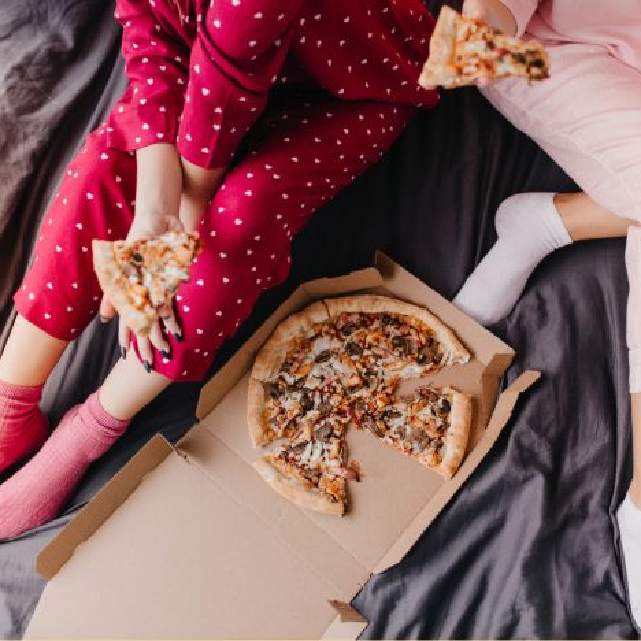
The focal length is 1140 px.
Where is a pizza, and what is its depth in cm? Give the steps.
Pixel: (354, 391)
Edge pixels: (252, 440), (460, 344)
Span in the image = √((460 - 252)² + (440 - 344)²) = 229 px
Real span ≈ 29.0 cm
Distance from the camera = focal length × real span / span in the image = 1140 × 29.0 / 229 = 144.4 cm
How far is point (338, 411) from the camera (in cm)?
143.5
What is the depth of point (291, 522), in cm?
138.8
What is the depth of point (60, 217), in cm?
124.9
